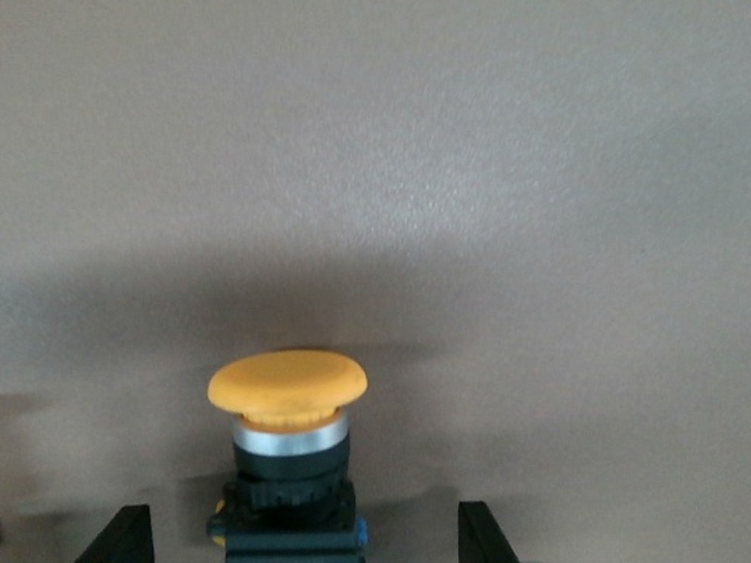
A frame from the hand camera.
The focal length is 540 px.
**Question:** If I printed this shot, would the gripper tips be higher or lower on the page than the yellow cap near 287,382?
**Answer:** The gripper tips are lower in the shot.

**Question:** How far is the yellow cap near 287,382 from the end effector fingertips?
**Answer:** Close to 5.1 cm.

